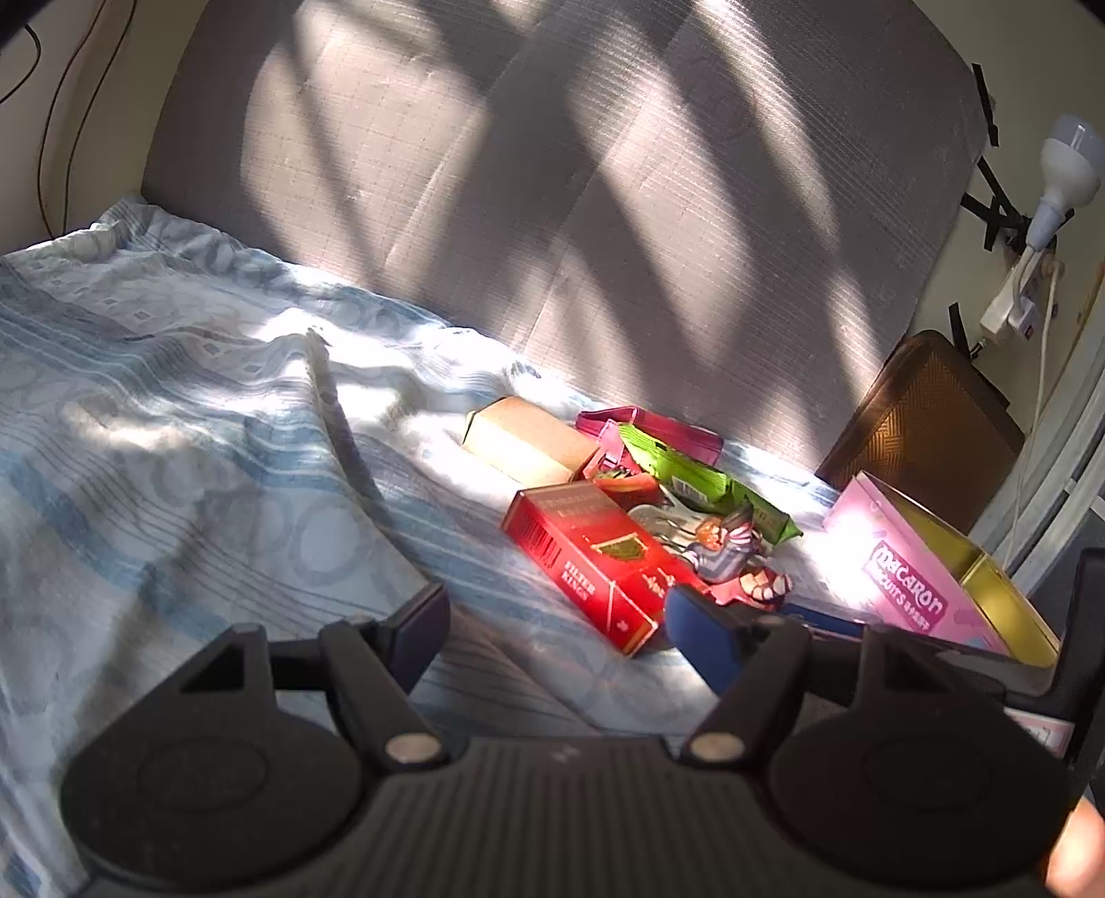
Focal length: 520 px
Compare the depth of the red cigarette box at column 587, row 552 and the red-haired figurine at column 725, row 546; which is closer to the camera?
The red cigarette box.
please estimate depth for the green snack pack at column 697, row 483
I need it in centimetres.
29 cm.
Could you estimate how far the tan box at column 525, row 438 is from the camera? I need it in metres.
0.29 m.
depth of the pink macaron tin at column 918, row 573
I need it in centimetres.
34 cm.
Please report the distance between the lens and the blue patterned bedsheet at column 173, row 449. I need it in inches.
6 in.
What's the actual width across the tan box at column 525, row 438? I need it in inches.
3 in.
